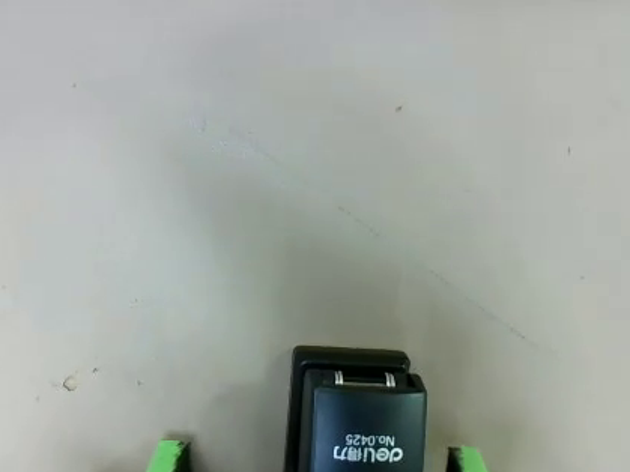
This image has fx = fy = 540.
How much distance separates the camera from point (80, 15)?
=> 14.3 cm.
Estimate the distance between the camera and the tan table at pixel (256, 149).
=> 15.0 cm.
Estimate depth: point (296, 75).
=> 15.0 cm.
